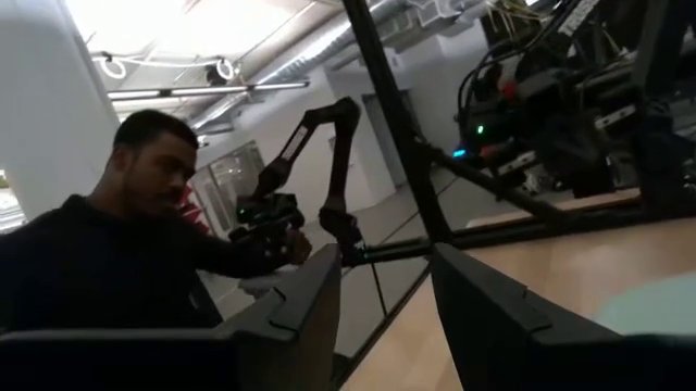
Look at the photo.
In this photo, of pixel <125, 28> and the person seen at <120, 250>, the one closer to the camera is the person seen at <120, 250>.
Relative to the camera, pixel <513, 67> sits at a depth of 50 centimetres.
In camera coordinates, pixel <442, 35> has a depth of 405 centimetres.
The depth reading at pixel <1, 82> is 178 centimetres.
